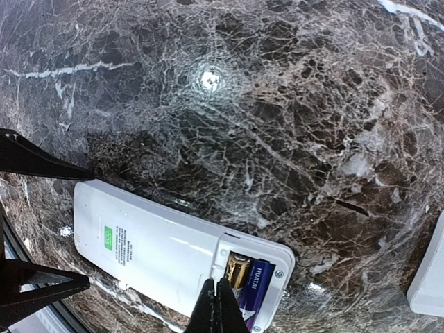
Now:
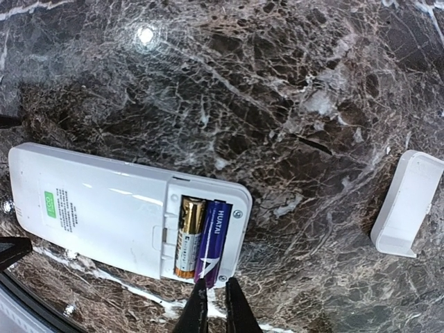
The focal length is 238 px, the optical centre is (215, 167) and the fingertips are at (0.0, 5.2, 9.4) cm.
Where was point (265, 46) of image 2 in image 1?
[304, 111]
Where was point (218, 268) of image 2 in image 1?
[254, 319]
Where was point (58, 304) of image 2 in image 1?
[100, 330]
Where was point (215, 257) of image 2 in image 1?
[253, 310]
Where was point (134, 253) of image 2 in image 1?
[179, 294]
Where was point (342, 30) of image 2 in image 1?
[378, 88]
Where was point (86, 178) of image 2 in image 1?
[146, 223]
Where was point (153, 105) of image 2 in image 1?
[203, 166]
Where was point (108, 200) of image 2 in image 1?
[165, 245]
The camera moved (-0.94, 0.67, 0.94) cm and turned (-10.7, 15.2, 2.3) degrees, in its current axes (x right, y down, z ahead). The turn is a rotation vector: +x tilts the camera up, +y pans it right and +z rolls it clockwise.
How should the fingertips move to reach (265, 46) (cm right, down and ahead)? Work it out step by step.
In image 1: (304, 111)
Lens distortion: noticeable, but triangulation still works here
With the camera's turn undone = (304, 111) rotated by (10.7, -15.2, -2.3) degrees = (237, 64)
Parallax in x = 237 - 265 = -28 px
Pixels from centre = 237 - 215 = 22 px
Depth = (focal length · move right - pixels from centre · move ahead) / parallax = (238 · (-0.94) - 22 · 0.94) / (-28) = (-223.72 - 20.68) / (-28) = -244.4 / (-28) = 8.7 cm
Right of the camera ≈ 2.0 cm
Down from the camera ≈ -5.0 cm
Offset = (right, down, depth) - fingertips = (2.0, -5.0, 8.7) - (0.0, 5.2, 9.4) = (2.0, -10.2, -0.7) cm
Between the fingers? no
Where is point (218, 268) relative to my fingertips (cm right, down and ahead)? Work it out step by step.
In image 1: (254, 319)
Lens distortion: too large to triangulate
Estimated depth ≈ 10.3 cm
Right of the camera ≈ 0.1 cm
Down from the camera ≈ 4.6 cm
Offset = (right, down, depth) - fingertips = (0.1, 4.6, 10.3) - (0.0, 5.2, 9.4) = (0.1, -0.6, 0.9) cm
Between the fingers? maybe
